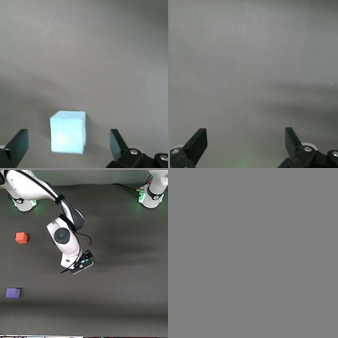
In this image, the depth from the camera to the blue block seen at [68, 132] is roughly 23.9 centimetres.
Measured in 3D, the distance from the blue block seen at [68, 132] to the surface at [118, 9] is 26.0 centimetres.
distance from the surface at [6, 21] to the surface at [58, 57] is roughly 14.8 centimetres
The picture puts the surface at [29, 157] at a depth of 31.7 centimetres.
